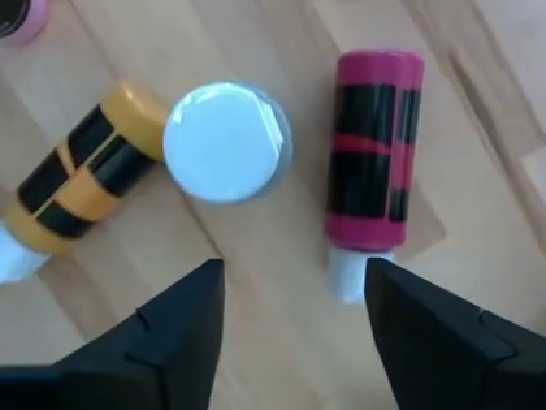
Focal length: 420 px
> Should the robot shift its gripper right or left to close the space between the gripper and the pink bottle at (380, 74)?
Right.
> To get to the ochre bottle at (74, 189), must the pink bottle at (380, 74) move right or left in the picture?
Left.
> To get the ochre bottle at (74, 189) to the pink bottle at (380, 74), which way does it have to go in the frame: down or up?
Up.
